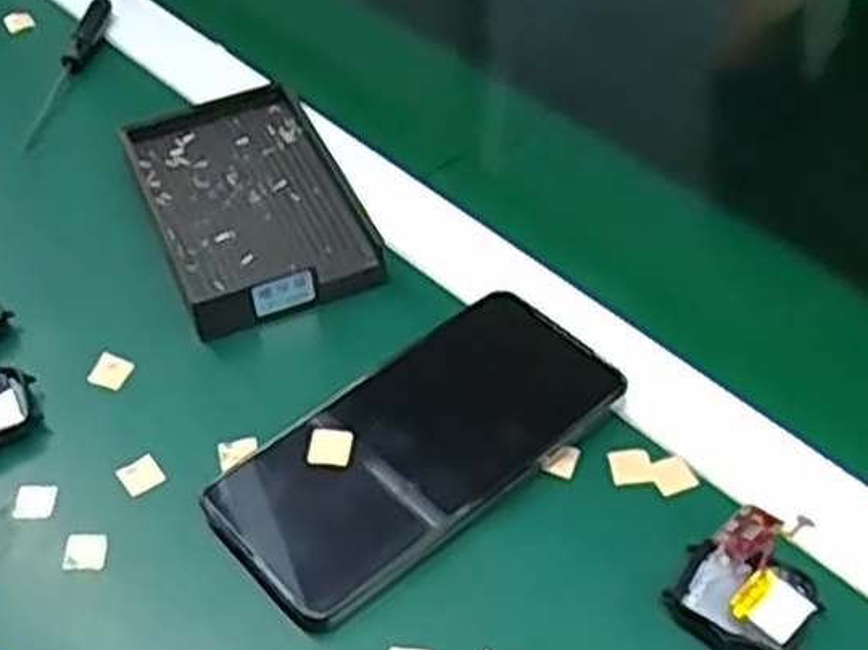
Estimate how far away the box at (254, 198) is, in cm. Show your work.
Edges: (216, 100), (296, 311)
Actual span parallel to the image plane ≈ 10.9 cm
Span in the image = √((296 − 216)² + (311 − 100)²) = 226 px
Focal length ≈ 1080 px
Distance from the camera = focal length × actual span / span in the image = 1080 × 10.9 / 226 = 52.1 cm
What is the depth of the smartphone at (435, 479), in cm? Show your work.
Edges: (248, 572), (568, 334)
Actual span parallel to the image plane ≈ 15.7 cm
Span in the image = √((568 − 248)² + (572 − 334)²) = 399 px
Distance from the camera = focal length × actual span / span in the image = 1080 × 15.7 / 399 = 42.5 cm
